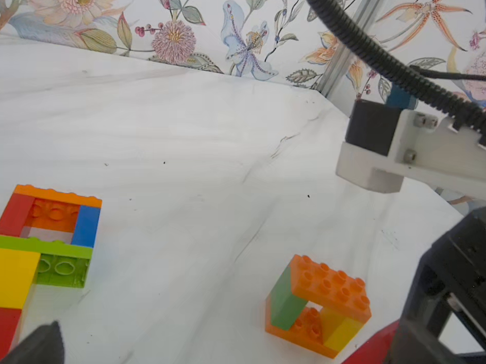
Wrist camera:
Query: Give the true size of the orange brick @ x=322, y=286 along its longest axis. No need to be exact.
Result: 7 cm.
Query: Can you estimate how wide the orange brick @ x=322, y=286 actually is? No need to be exact.
Result: 3 cm.
Query: Which one's nearer, the yellow brick @ x=2, y=279 or the orange brick @ x=322, y=286?
Result: The yellow brick.
